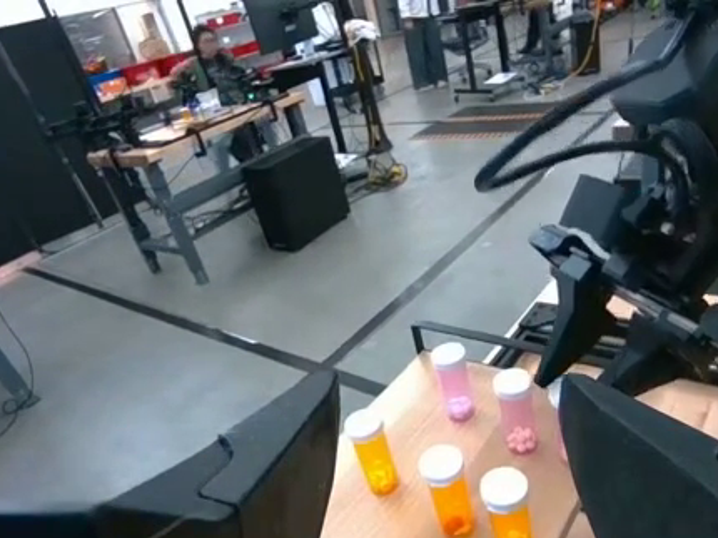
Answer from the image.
if the hand moves 700 mm straight ahead, does it still fall short of the pink bottle @ (450, 353)
[A] No [B] Yes
=> [A] No
